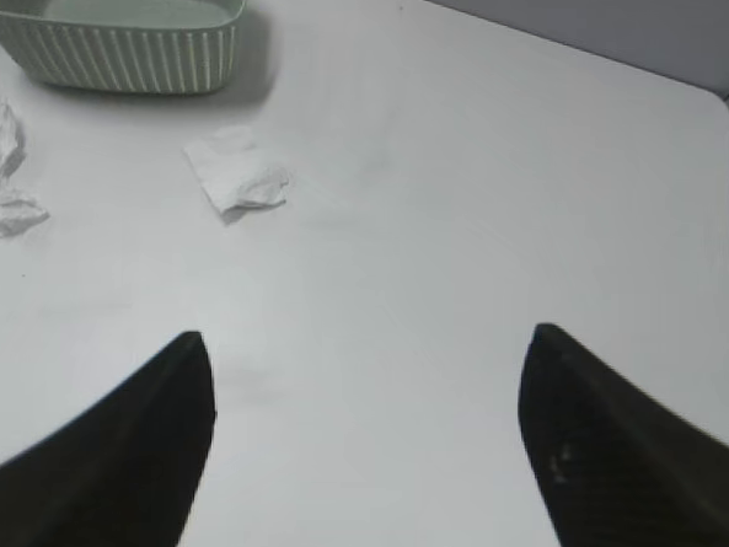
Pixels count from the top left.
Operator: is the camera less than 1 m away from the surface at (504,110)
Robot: Yes
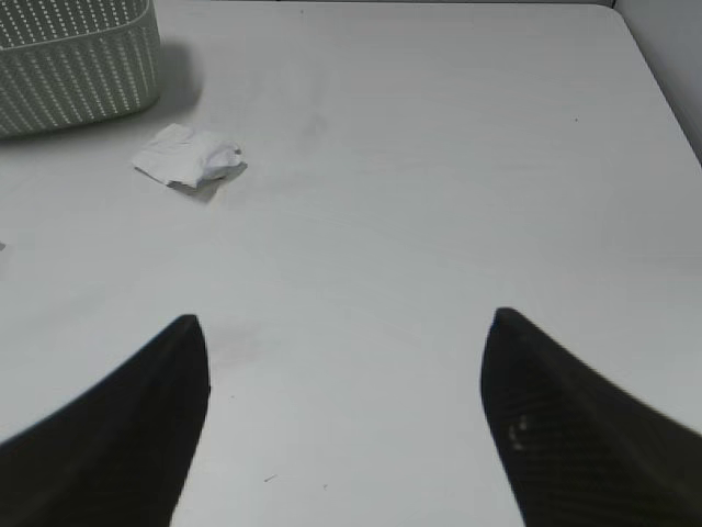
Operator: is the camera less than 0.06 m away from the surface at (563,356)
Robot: No
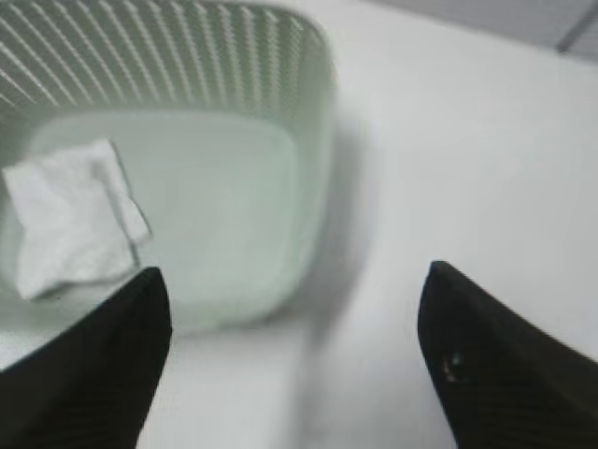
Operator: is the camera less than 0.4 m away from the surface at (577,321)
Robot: Yes
